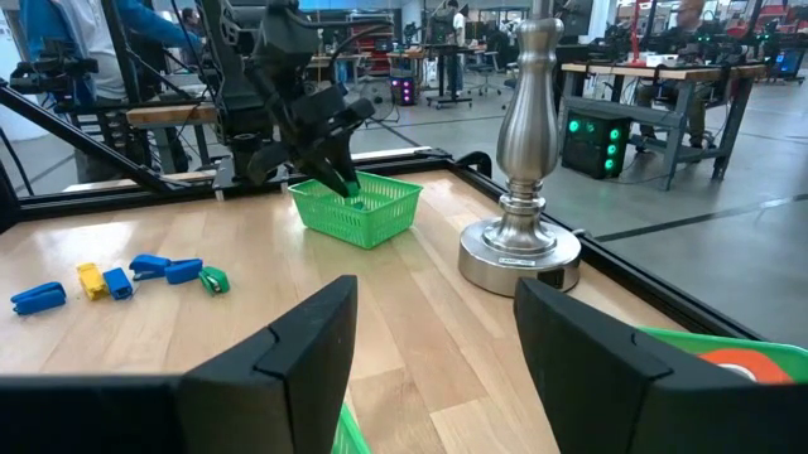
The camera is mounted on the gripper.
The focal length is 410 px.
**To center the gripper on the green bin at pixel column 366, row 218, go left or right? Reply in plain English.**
To center on the green bin at pixel column 366, row 218, the arm must translate left.

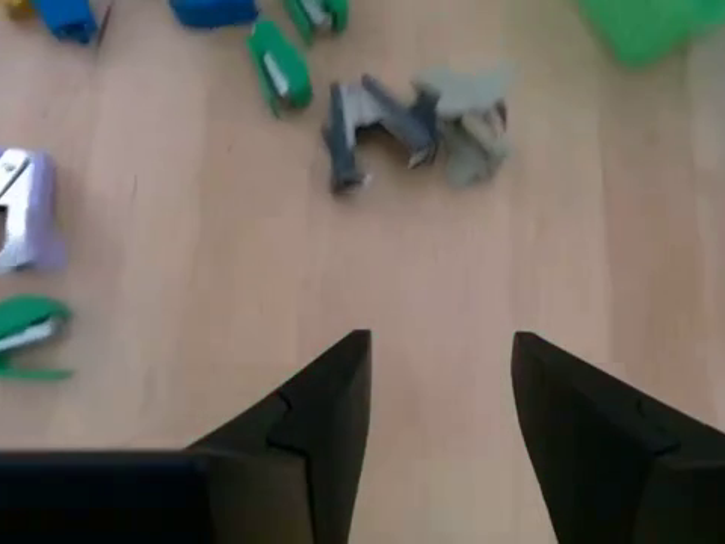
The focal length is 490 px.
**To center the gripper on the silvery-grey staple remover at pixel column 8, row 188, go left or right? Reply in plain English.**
To center on the silvery-grey staple remover at pixel column 8, row 188, the arm must translate left.

